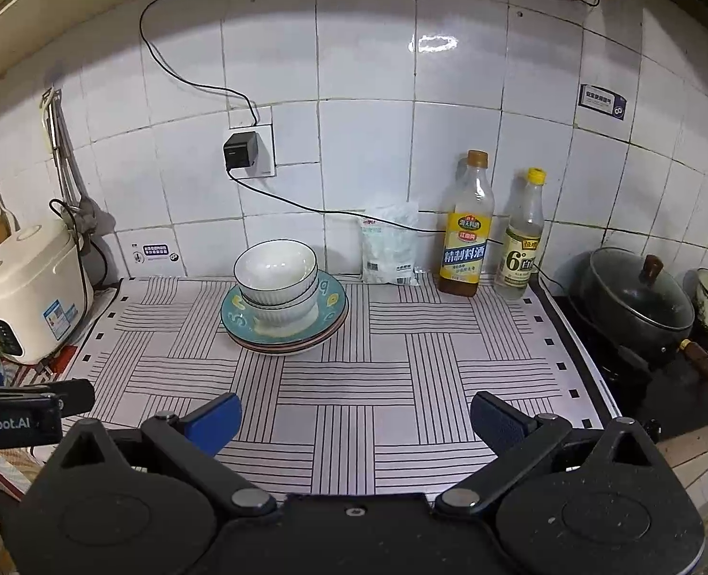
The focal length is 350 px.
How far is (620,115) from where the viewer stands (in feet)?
1.58

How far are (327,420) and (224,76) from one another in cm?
53.9

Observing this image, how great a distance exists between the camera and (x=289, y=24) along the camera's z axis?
0.43 metres

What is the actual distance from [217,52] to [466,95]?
403mm

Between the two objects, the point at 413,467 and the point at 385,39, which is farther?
the point at 385,39

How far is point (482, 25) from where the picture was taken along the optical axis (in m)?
0.42

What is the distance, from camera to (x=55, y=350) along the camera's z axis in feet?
1.60

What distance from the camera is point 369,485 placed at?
0.35 m

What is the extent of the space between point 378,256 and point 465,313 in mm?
179

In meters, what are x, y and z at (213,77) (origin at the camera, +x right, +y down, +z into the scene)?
(-0.224, -0.344, 0.474)

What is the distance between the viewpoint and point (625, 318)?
465 mm

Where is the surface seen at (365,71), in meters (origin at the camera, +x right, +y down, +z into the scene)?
(0.017, -0.334, 0.480)

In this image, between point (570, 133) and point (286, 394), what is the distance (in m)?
0.65

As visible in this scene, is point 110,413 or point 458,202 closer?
point 110,413

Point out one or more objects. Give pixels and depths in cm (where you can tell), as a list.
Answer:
- black lidded pot (637, 304)
- striped mat (360, 390): 46.3 cm
- white rice cooker (26, 290)
- white bag (391, 245): 60.7 cm

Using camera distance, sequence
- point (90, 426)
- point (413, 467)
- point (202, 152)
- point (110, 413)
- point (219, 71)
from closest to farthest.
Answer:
point (90, 426), point (413, 467), point (110, 413), point (219, 71), point (202, 152)

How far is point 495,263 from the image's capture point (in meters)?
0.68

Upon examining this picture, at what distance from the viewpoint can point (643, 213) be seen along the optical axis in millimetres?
598
